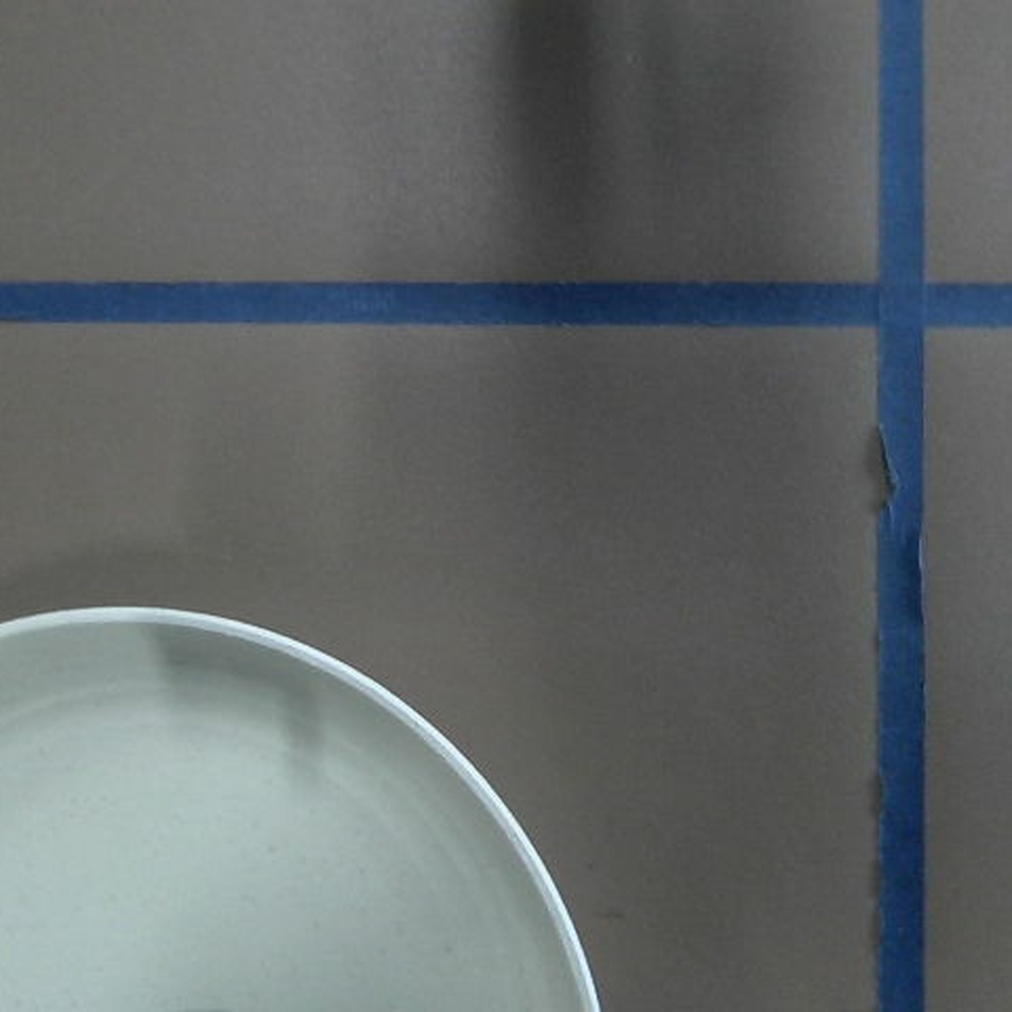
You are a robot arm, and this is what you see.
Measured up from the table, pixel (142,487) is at 0.0 cm.
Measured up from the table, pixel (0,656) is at 2.1 cm.
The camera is 22.8 cm above the table.
